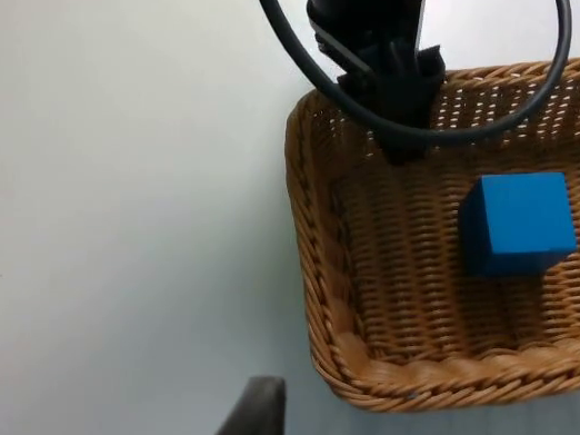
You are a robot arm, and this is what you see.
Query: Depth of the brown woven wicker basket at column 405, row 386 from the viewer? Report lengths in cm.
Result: 34.8
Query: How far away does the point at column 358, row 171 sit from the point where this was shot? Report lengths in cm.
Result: 45.6
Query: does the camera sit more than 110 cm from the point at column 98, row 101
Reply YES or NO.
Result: NO.
